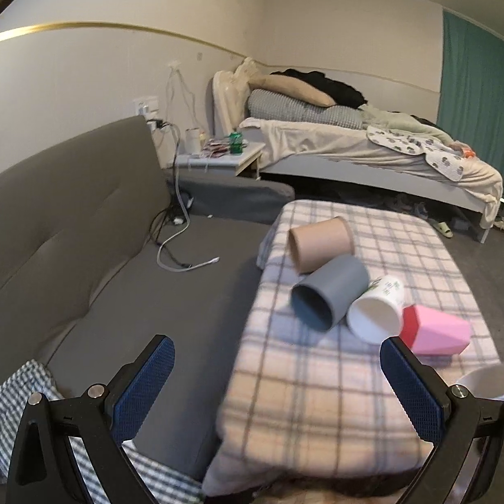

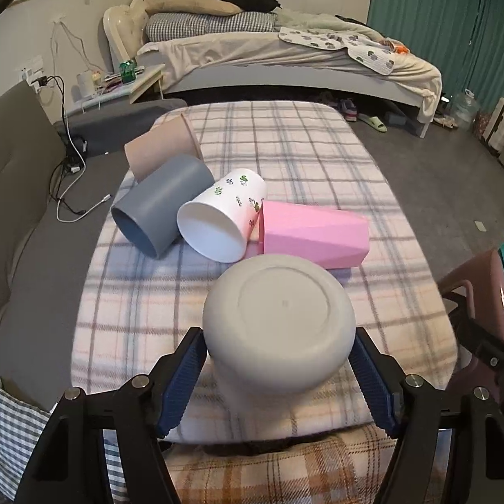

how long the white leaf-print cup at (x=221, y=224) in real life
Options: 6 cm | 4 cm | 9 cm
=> 9 cm
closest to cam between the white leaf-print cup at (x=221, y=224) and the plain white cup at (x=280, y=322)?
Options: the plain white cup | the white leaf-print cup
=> the plain white cup
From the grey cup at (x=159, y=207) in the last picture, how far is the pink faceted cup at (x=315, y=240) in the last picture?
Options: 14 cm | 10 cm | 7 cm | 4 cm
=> 14 cm
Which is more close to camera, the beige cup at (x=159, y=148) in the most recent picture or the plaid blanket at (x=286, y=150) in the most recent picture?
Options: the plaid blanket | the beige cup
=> the beige cup
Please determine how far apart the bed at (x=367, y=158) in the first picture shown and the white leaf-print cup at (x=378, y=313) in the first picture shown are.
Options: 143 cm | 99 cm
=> 143 cm
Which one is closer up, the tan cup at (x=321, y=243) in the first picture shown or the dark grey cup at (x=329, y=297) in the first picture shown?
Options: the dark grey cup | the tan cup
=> the dark grey cup
